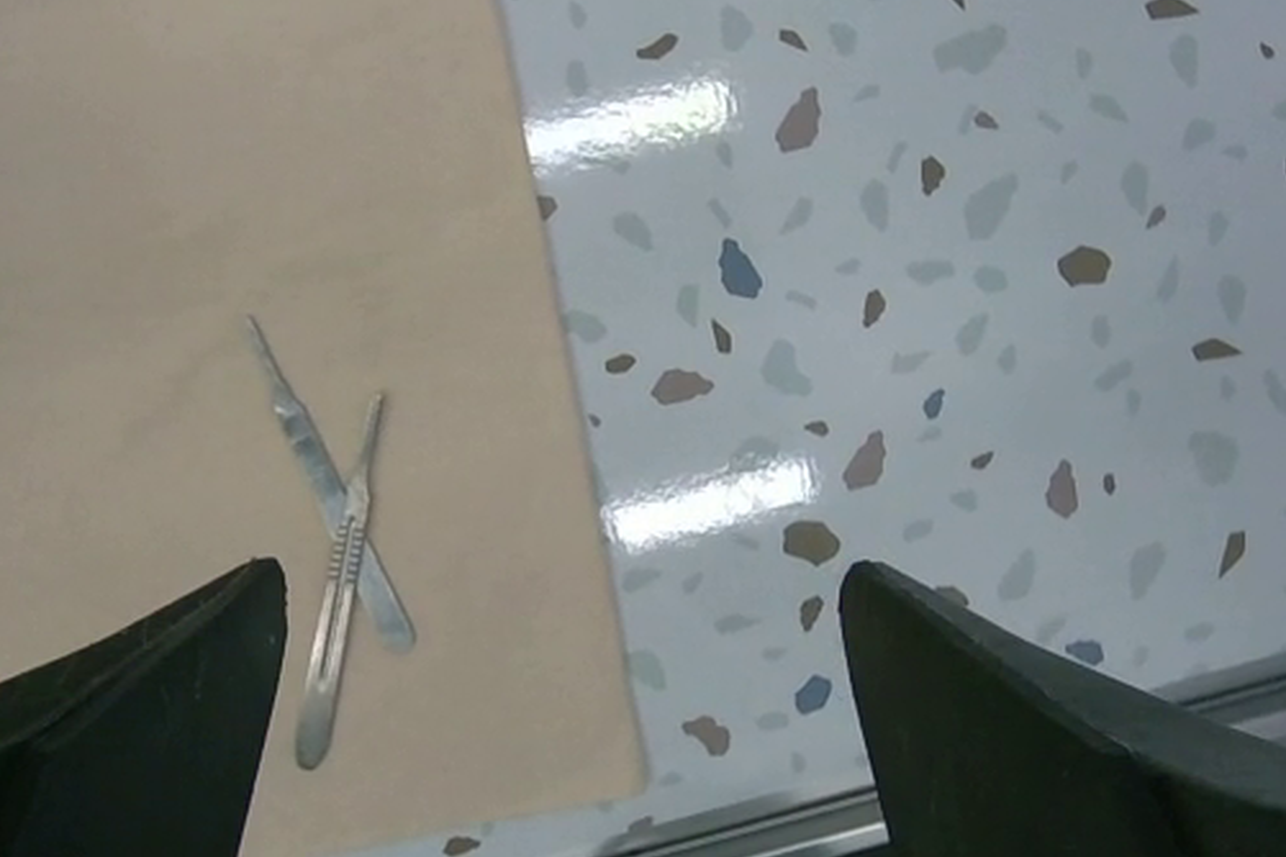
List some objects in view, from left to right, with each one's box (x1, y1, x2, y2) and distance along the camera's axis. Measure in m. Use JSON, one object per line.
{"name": "silver metal scalpel", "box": [246, 316, 416, 652], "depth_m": 0.354}
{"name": "silver metal scalpel", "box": [295, 395, 382, 770], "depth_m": 0.355}

